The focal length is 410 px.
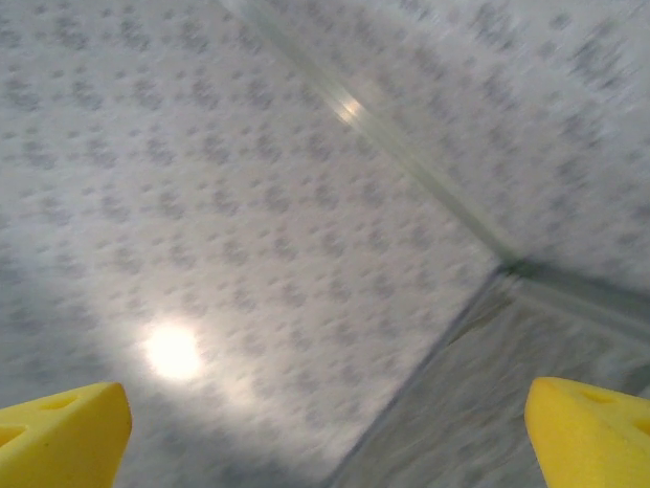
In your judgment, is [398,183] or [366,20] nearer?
[366,20]

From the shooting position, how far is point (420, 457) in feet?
2.173

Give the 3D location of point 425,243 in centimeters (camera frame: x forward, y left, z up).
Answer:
(78.3, -19.2, 0.1)

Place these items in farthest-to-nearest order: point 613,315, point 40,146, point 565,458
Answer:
1. point 40,146
2. point 613,315
3. point 565,458

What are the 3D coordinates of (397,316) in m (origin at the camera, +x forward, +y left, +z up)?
(0.793, -0.140, -0.141)

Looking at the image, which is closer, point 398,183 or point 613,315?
point 613,315

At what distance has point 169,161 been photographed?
655mm

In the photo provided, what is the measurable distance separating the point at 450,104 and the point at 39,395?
0.770m

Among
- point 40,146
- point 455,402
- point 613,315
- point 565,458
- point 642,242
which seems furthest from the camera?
point 455,402

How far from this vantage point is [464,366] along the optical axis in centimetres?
71.4

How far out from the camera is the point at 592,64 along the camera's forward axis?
0.306 meters

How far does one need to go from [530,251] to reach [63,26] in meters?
0.839

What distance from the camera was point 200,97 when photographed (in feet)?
2.135

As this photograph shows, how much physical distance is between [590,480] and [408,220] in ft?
2.324

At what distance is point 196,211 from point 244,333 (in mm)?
232

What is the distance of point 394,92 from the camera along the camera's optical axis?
569 mm

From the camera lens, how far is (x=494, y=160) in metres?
0.542

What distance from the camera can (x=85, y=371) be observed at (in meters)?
0.675

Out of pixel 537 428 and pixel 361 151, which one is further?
pixel 361 151

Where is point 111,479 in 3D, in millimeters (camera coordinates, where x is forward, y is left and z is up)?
(88, 47, -52)

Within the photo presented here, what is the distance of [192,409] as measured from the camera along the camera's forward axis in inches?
28.69

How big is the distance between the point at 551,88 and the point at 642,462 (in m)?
0.372

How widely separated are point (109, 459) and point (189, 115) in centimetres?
64.1
